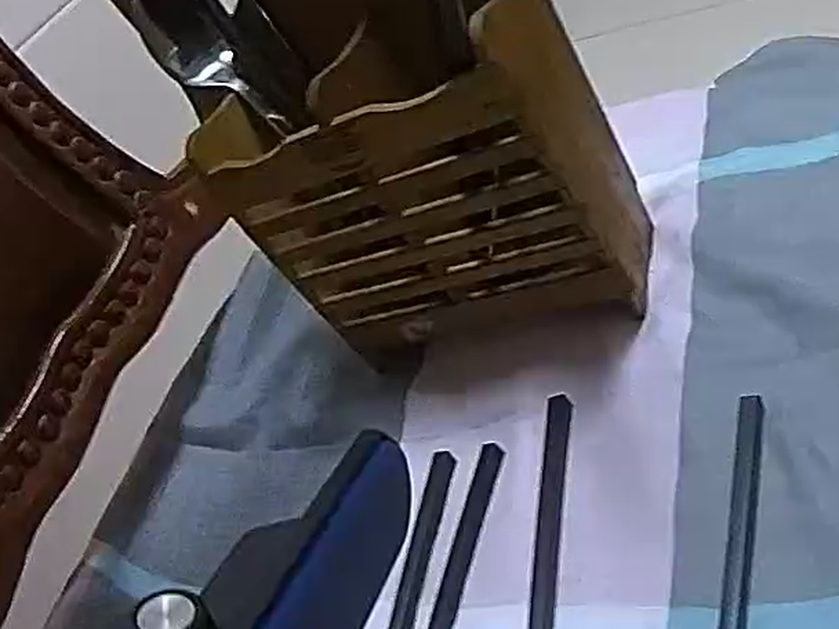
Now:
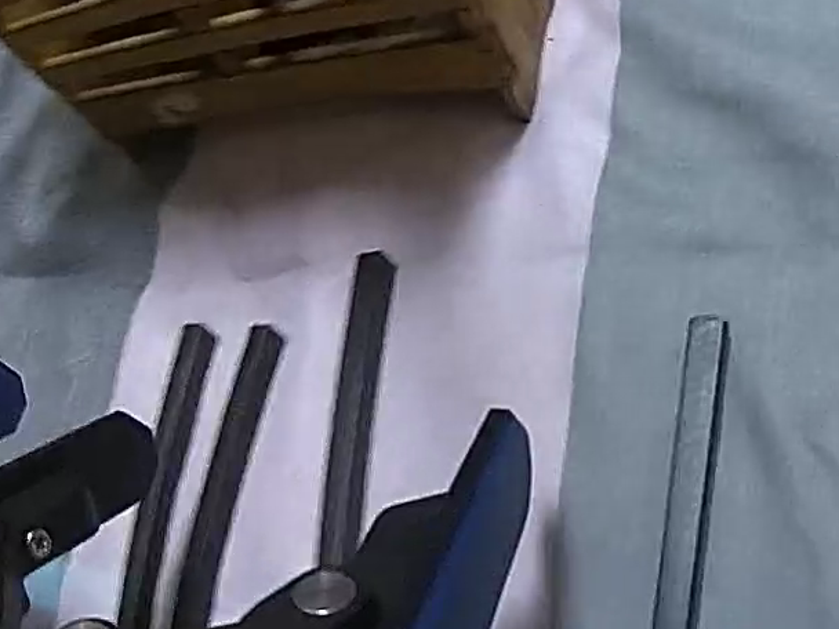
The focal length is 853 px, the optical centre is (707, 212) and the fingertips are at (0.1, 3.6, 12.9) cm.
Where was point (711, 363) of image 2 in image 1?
[753, 419]
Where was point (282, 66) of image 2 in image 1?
[491, 296]
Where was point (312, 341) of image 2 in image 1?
[522, 451]
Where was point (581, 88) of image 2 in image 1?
[672, 295]
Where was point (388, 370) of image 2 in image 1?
[571, 459]
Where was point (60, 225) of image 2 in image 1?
[323, 412]
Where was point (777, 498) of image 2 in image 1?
[792, 480]
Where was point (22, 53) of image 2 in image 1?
[307, 293]
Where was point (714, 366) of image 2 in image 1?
[755, 420]
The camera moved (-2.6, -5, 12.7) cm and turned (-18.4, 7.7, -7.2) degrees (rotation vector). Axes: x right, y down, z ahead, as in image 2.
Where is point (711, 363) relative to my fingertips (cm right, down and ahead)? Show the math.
Same point in image 1: (753, 419)
Lens distortion: small
Corrected for the turn = (753, 419) rotated by (18.4, -7.7, 7.2) degrees = (629, 138)
Parallax in y = 138 − 363 = -225 px
Pixels from centre = 138 − 212 = -74 px
Depth = (focal length × move down − pixels from centre × move ahead) / parallax = (853 × (-5) − (-74) × 12.7) / (-225) = (-4265 − (-939.8)) / (-225) = -3325.2 / (-225) = 14.8 cm
Right of the camera = (x − centre x) × depth / focal length = (711 − 707) × 14.8 / 853 = 0.1 cm
Down from the camera = (y − centre y) × depth / focal length = (363 − 212) × 14.8 / 853 = 2.6 cm
Offset = (right, down, depth) − fingertips = (0.1, 2.6, 14.8) − (0.1, 3.6, 12.9) = (0.0, -1.0, 1.9) cm
Between the fingers? no
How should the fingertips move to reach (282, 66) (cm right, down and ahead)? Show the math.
Same point in image 1: (491, 296)
Lens distortion: too large to triangulate
Depth by eye ≈ 18.0 cm
Right of the camera ≈ -10.0 cm
Down from the camera ≈ -3.4 cm
Offset = (right, down, depth) − fingertips = (-10.0, -3.4, 18.0) − (0.1, 3.6, 12.9) = (-10.1, -7.0, 5.1) cm
Between the fingers? no
